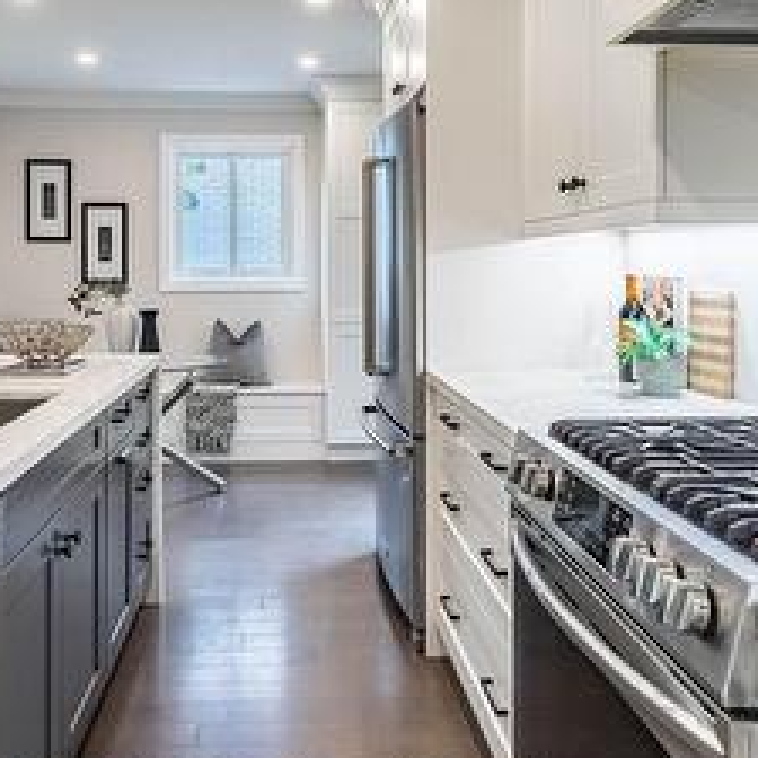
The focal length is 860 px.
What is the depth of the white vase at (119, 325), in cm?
378.3
